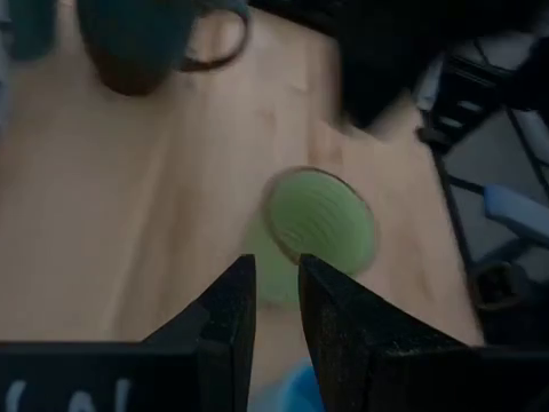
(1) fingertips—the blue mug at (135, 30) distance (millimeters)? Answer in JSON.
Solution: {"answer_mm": 239}
